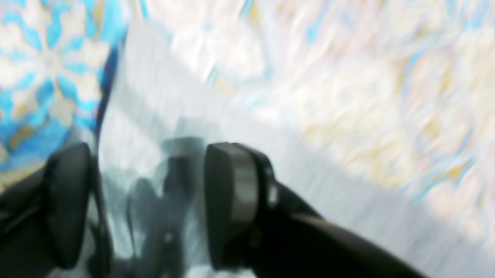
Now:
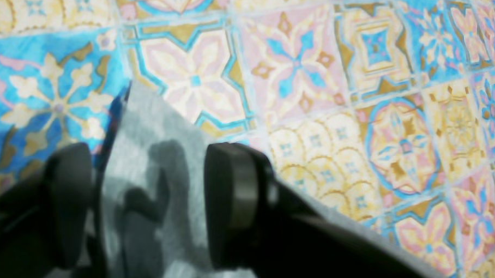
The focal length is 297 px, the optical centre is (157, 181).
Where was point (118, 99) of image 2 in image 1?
[116, 49]
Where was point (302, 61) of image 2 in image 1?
[332, 0]
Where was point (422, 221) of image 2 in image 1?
[455, 187]
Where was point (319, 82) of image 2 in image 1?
[350, 27]
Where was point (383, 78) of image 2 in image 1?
[422, 23]
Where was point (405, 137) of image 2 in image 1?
[440, 93]
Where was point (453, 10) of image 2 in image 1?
out of view
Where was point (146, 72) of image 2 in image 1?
[149, 15]
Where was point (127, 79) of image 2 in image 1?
[126, 23]
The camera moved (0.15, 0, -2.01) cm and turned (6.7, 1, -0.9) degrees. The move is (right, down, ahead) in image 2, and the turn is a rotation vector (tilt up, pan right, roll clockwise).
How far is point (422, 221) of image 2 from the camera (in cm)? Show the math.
Same point in image 1: (455, 187)
Lens distortion: too large to triangulate
Estimated depth ≈ 24.9 cm
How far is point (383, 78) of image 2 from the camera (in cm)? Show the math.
Same point in image 1: (422, 23)
Lens distortion: too large to triangulate
Estimated depth ≈ 25.3 cm
